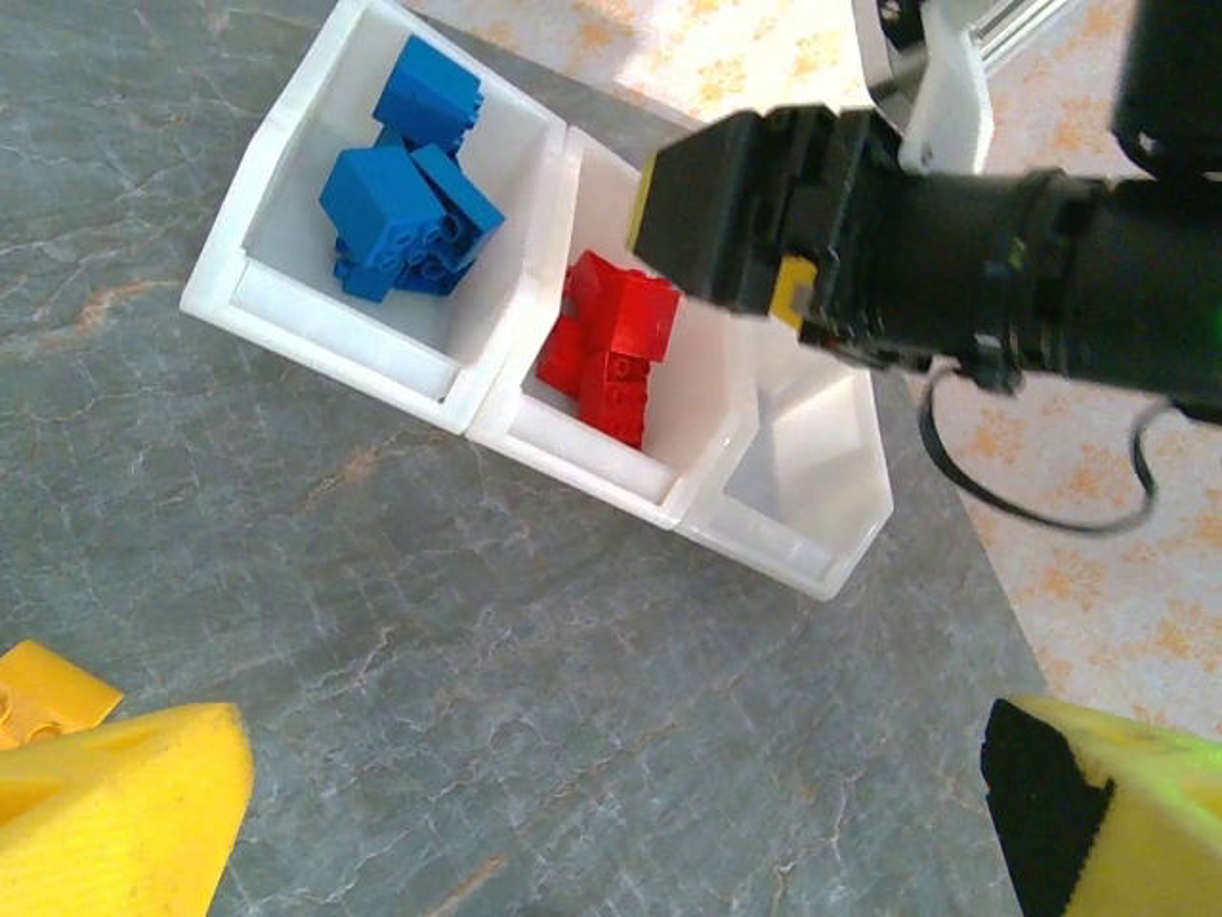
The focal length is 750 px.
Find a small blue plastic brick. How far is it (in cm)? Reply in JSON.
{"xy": [430, 104], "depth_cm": 35.2}
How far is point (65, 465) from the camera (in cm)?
25.5
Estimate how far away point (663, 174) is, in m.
0.25
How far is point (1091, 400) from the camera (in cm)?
64.4
